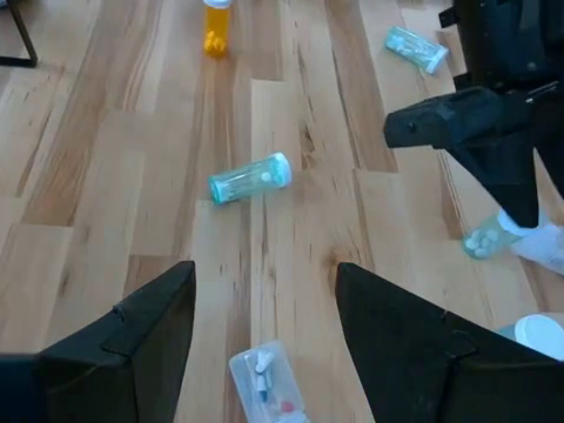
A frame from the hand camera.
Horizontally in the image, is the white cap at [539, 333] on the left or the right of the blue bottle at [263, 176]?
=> right
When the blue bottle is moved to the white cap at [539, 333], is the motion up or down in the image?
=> down
